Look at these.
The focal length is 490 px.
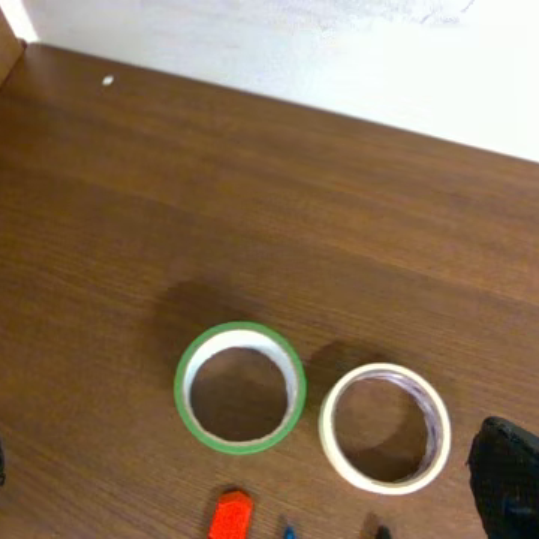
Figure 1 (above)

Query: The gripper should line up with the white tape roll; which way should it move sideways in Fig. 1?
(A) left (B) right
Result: (B)
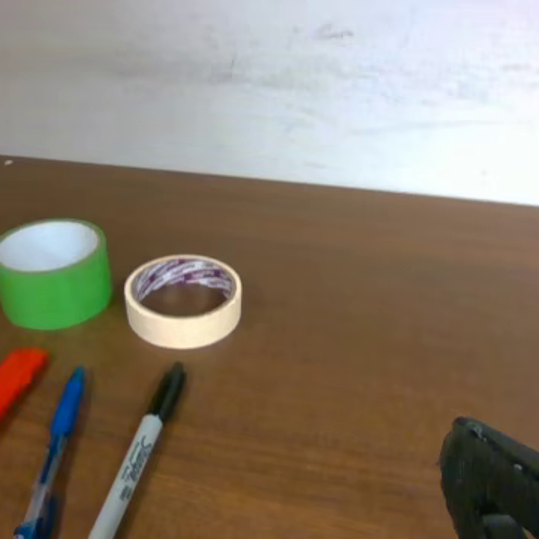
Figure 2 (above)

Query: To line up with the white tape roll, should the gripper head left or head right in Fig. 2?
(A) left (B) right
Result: (A)
